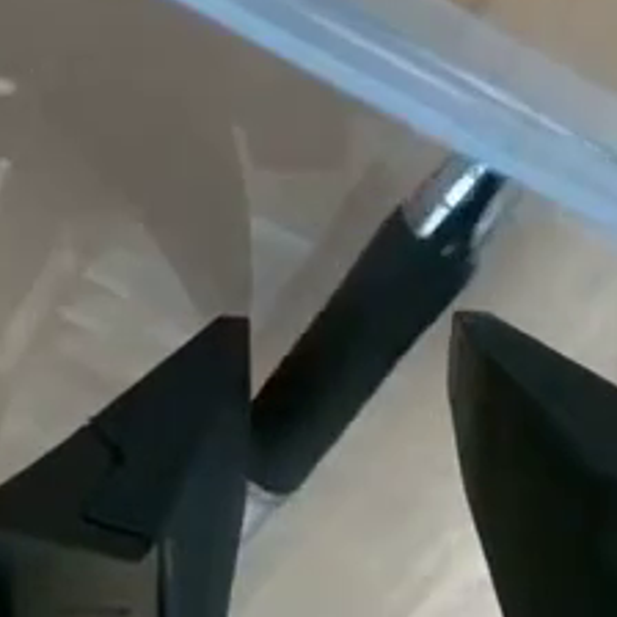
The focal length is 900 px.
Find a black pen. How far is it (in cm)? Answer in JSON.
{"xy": [351, 342], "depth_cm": 11.4}
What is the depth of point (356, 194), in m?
0.11
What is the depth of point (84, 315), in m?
0.12
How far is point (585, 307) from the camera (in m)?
0.12
